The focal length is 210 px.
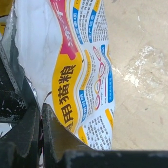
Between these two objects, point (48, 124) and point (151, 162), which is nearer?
point (151, 162)

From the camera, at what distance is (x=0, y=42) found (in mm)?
102

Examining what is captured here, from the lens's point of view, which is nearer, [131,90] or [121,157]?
[121,157]

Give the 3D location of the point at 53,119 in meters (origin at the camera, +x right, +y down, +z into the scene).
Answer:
(-0.016, 0.019, 0.110)

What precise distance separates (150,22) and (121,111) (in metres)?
0.170

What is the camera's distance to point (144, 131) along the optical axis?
43.1cm

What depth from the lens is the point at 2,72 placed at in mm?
107

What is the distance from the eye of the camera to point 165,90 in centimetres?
42.2

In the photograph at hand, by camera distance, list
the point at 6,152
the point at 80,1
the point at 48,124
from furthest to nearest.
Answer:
1. the point at 80,1
2. the point at 48,124
3. the point at 6,152

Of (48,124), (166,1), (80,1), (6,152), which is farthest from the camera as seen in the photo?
(166,1)

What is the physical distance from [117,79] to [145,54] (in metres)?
0.066

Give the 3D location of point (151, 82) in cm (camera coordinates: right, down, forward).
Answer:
(12.0, -0.3, 41.8)

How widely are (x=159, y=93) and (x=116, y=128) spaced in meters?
0.102

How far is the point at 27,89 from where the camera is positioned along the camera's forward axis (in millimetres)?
128

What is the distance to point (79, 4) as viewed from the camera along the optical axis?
20.4cm

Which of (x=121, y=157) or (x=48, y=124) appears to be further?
(x=48, y=124)

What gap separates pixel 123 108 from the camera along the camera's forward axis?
0.421m

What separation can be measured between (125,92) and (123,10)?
0.489ft

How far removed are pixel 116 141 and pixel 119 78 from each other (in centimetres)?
12.2

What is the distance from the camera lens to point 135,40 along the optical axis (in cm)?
40.3

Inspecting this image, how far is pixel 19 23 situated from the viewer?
0.406ft

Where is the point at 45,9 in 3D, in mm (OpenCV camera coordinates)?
(-28, -53, 148)

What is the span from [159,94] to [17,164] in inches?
16.16
